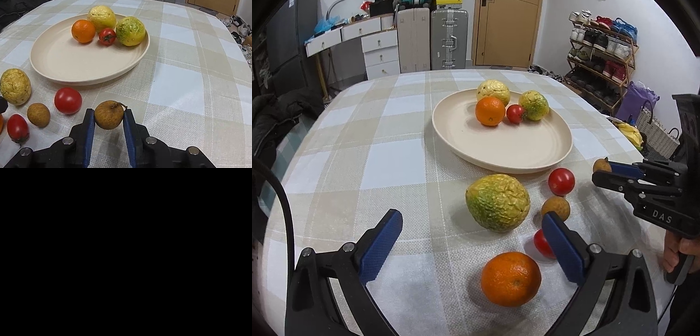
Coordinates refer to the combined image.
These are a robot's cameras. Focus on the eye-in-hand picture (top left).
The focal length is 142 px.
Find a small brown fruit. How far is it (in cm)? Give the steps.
Position in the image: (109, 115)
Edges: (103, 128), (114, 100)
Apparent size = sqrt((114 - 103)^2 + (128 - 100)^2) = 30 px
Actual size ≈ 2.5 cm
Distance from the camera = focal length * actual size / apparent size = 142 * 2.5 / 30 = 11.8 cm
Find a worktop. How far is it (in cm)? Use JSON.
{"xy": [194, 81], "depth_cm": 17.6}
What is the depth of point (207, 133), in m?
0.124
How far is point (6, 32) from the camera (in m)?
0.348
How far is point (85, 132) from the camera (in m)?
0.084
